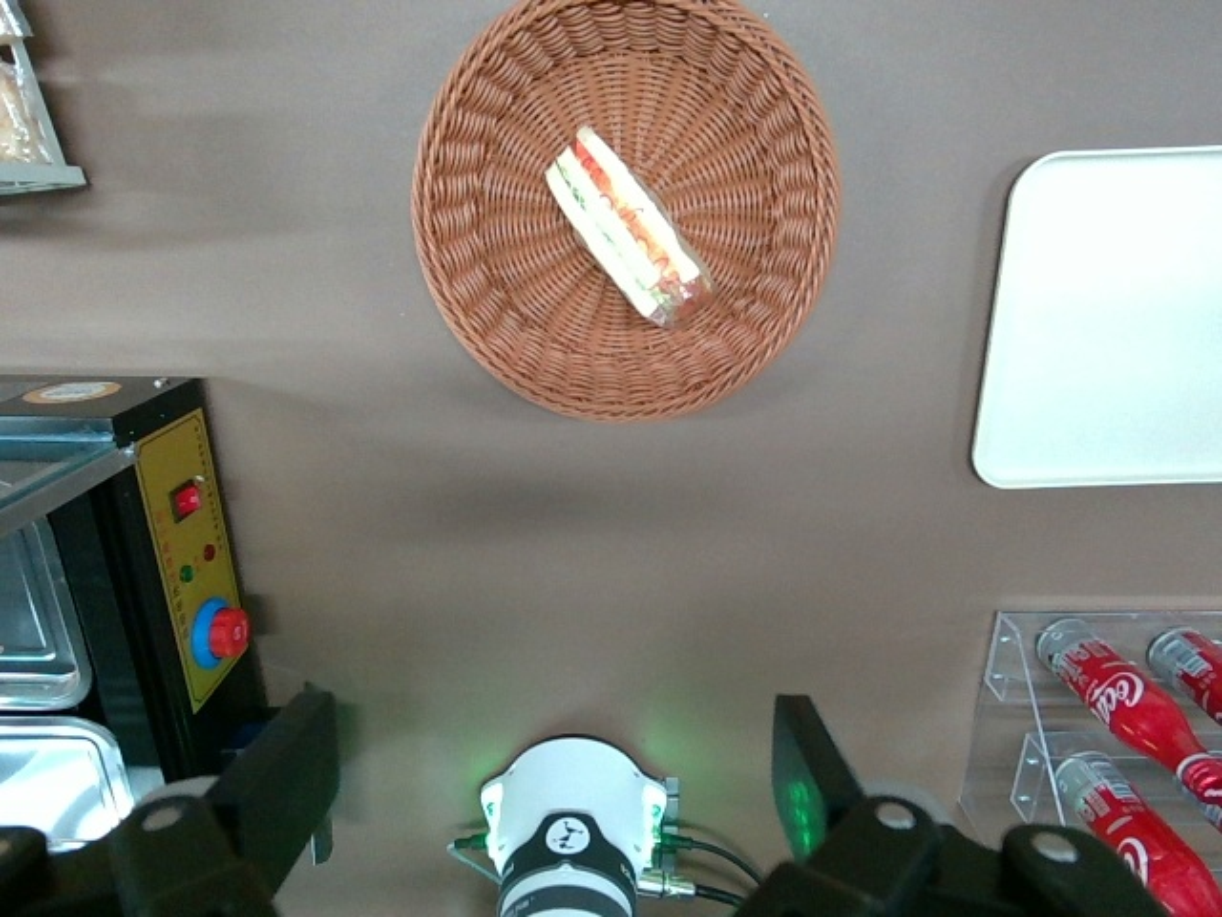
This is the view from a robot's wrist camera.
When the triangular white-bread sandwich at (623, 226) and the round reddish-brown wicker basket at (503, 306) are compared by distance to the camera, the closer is the triangular white-bread sandwich.
